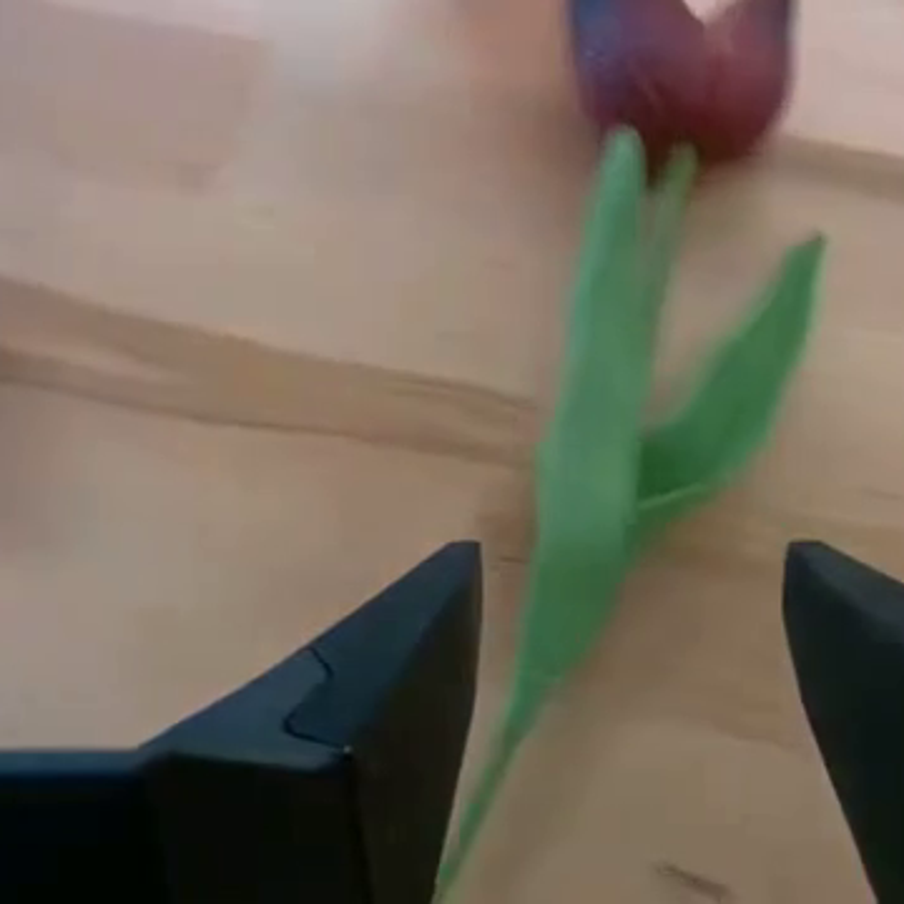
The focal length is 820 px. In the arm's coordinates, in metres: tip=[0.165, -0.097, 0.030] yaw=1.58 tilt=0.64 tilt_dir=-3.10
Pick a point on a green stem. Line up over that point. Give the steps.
Green stem: at (576, 538)
Spot straight below the gripper: (635, 612)
Gap right in the image ≈ -0.011 m
Gap up in the image ≈ 0.011 m
Image right, in the arm's axes = (cos(yaw), sin(yaw)) = (cos(1.58), sin(1.58)) = (-0.009, 1.000)
Image up, in the arm's axes = (-sin(yaw), cos(yaw)) = (-1.000, -0.009)
Move = gap right * image right + gap up * image up = -0.011 * (-0.009, 1.000) + 0.011 * (-1.000, -0.009) = (-0.011, -0.011) m
New position = tip + move = (0.165, -0.097) + (-0.011, -0.011) = (0.154, -0.108) m
Length of the move = sqrt((-0.011)^2 + (-0.011)^2) = 0.016 m
Lined up before moving (within 0.02 m)? 0.016 < 0.02, so yes
